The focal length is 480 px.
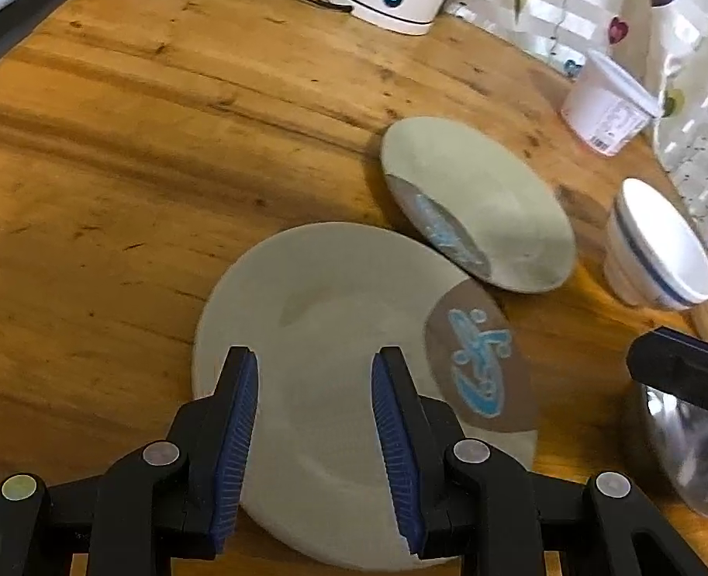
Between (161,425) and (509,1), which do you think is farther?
(509,1)

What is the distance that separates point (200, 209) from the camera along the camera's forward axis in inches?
8.70

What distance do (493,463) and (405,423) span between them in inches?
0.79

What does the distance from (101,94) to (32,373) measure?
0.570 ft

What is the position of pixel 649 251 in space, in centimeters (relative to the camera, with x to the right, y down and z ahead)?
(20.0, -1.9, 27.6)

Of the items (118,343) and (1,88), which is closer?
(118,343)

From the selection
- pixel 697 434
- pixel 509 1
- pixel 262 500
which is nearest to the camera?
pixel 262 500

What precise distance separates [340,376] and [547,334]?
0.145 metres

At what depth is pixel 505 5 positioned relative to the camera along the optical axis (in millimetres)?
580

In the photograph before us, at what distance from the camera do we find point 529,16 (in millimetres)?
617

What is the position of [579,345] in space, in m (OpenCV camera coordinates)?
(0.146, 0.039, 0.282)

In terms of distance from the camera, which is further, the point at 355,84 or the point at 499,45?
the point at 499,45

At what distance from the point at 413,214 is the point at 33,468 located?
8.41 inches

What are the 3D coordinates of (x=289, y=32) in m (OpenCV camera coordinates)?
(-0.052, -0.215, 0.359)

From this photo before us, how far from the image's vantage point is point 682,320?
36.5cm

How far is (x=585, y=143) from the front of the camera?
490 millimetres

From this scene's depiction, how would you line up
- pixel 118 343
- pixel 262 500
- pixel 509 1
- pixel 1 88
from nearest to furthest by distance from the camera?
1. pixel 262 500
2. pixel 118 343
3. pixel 1 88
4. pixel 509 1

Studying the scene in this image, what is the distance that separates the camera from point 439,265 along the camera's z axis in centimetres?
23.1

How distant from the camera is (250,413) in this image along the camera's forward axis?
10.9 centimetres

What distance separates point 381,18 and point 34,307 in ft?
1.404

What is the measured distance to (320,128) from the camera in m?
0.295

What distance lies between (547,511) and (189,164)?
22.6 cm

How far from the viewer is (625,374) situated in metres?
0.287
